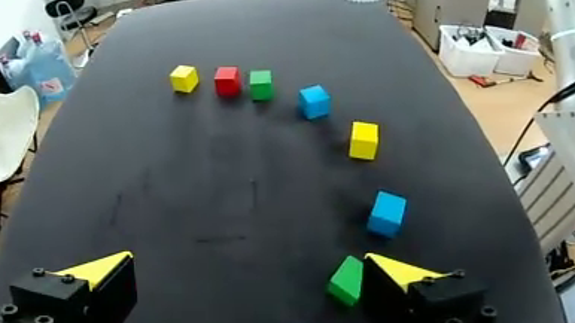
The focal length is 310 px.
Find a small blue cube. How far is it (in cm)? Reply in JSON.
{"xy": [313, 98], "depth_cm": 39.4}
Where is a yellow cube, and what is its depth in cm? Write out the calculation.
Location: (362, 148)
Edges: (362, 159), (366, 122)
Apparent size = sqrt((366 - 362)^2 + (159 - 122)^2) = 37 px
Actual size: about 4.4 cm
Depth = focal length * actual size / apparent size = 310 * 4.4 / 37 = 36.9 cm
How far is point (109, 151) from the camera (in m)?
0.41
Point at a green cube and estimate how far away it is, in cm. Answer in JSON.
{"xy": [346, 282], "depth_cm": 23.4}
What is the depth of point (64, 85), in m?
1.85
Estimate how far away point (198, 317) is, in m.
0.25
